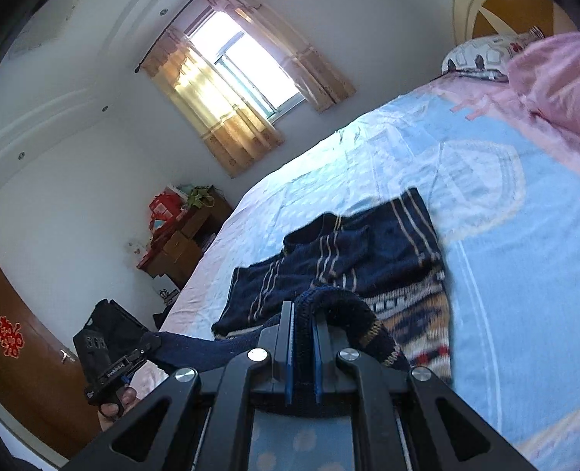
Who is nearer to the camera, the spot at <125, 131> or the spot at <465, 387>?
The spot at <465, 387>.
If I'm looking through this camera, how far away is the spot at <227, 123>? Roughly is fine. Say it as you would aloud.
Two hundred fifteen centimetres.
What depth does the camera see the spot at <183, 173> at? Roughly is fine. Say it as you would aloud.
Two hundred sixty-six centimetres.
